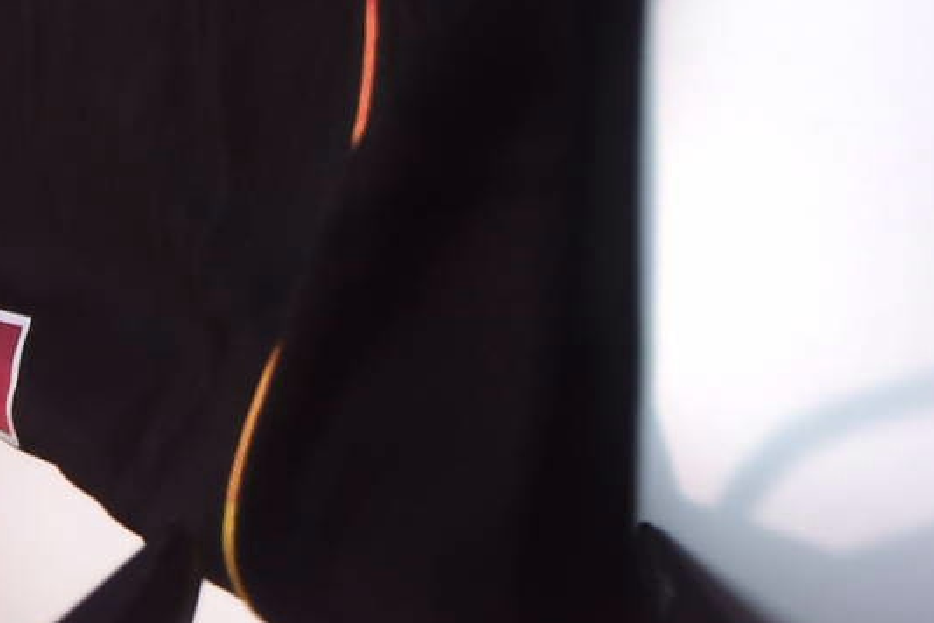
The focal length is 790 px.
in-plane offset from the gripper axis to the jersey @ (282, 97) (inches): left: 1.3 and up: 1.0
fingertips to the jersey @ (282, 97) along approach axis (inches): 3.2
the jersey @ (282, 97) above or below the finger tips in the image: above
